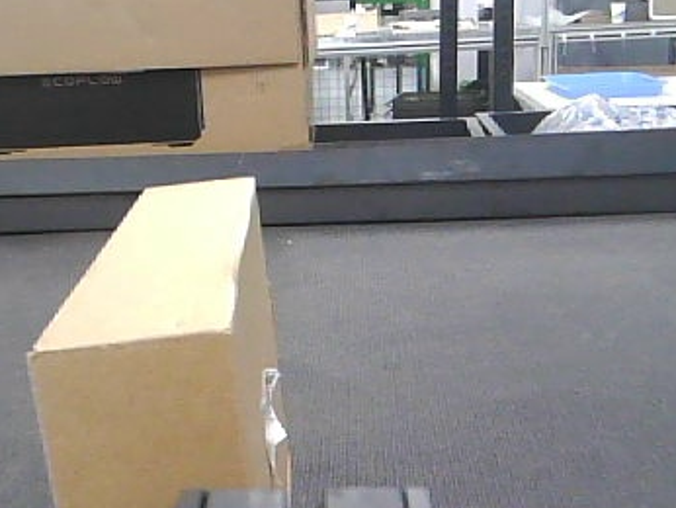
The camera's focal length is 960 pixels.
Query: From where this photo was taken, how far away is the spot at pixel (301, 36)? Round it. Reply in plain English.
Result: The spot at pixel (301, 36) has a depth from the camera of 97 cm.
Query: Compare the depth of the spot at pixel (202, 6) and the spot at pixel (180, 299). Which is farther? Reply in plain English.
Result: As for the spot at pixel (202, 6) and the spot at pixel (180, 299), the farther away is the spot at pixel (202, 6).
Query: How far away from the viewer does the spot at pixel (81, 149) sit? Round it. Reply in plain English.
Result: In this image, the depth of the spot at pixel (81, 149) is roughly 98 cm.
Query: how far away is the spot at pixel (176, 374) from the camera in this shot
Round it. Reply in plain English.
Result: Seen from the camera, the spot at pixel (176, 374) lies at a depth of 25 cm.
Query: Need depth of the spot at pixel (528, 200) from the camera. Round it. Reply in plain English.
Result: Measured from the camera, the spot at pixel (528, 200) is 98 cm away.
Query: What depth would a depth sensor at the camera report for the spot at pixel (473, 239)? Round it. Reply in plain English.
Result: The camera depth at the spot at pixel (473, 239) is 91 cm.
